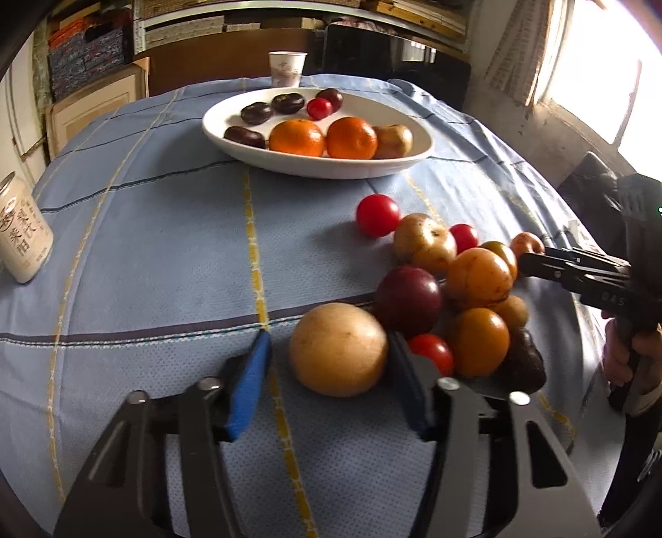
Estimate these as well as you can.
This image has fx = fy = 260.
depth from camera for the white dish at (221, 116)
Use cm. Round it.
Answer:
24 centimetres.
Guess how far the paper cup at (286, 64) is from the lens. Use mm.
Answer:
359 millimetres.
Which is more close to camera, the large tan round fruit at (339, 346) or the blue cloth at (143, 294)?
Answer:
The large tan round fruit.
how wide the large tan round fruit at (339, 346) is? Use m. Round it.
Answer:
0.04 metres.
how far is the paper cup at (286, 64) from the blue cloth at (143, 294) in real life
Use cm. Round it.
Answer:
47 centimetres.
